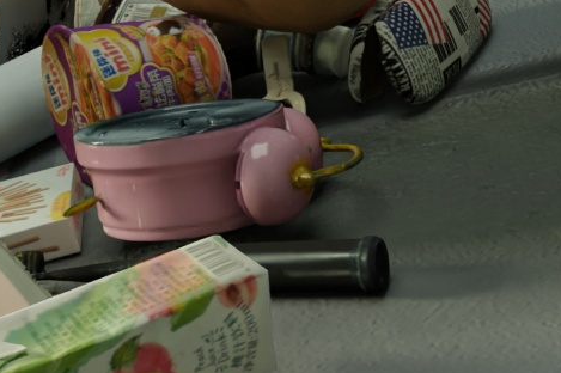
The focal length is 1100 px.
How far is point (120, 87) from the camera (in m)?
0.679
